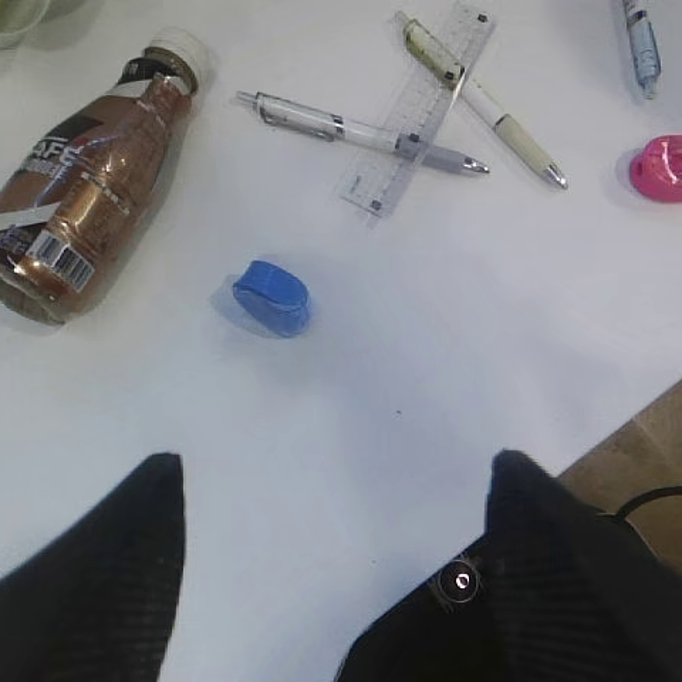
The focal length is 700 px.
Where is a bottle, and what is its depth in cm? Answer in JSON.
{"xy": [43, 249], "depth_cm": 29.8}
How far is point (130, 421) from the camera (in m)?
0.334
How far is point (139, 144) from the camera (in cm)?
33.6
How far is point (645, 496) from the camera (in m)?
1.106
